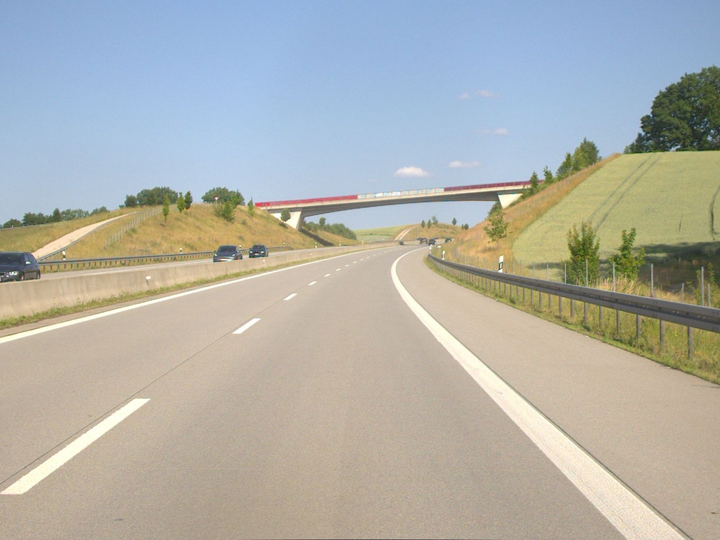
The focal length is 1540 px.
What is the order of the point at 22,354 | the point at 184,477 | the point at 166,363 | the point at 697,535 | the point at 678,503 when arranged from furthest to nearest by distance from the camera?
1. the point at 22,354
2. the point at 166,363
3. the point at 184,477
4. the point at 678,503
5. the point at 697,535

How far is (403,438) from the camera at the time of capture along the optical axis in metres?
12.5

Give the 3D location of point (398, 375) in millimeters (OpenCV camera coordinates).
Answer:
(464, 1268, 18742)

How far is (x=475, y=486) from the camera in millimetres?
9969

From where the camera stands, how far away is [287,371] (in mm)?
19037

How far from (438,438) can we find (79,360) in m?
9.06

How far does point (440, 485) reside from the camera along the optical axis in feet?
33.1

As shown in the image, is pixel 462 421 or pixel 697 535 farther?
pixel 462 421

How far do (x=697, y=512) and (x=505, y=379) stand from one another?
9.17 m

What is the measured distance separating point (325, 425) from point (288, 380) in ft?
14.0

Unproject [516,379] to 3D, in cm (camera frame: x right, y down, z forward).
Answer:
(185, 129, 1824)

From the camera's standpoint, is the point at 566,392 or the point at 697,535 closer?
the point at 697,535

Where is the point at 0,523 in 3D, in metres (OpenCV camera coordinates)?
(-2.00, 1.40, 8.59)

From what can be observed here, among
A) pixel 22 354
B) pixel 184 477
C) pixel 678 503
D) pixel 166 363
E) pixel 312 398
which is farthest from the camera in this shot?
pixel 22 354

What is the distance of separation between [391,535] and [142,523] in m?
1.39

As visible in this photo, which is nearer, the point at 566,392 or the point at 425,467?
the point at 425,467

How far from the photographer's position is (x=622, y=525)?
339 inches

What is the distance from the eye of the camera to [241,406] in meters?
14.9

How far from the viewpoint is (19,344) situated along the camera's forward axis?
78.4ft

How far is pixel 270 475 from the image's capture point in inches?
407

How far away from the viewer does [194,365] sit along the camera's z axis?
20.0m

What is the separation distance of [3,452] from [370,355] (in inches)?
428

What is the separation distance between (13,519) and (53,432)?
4.05m
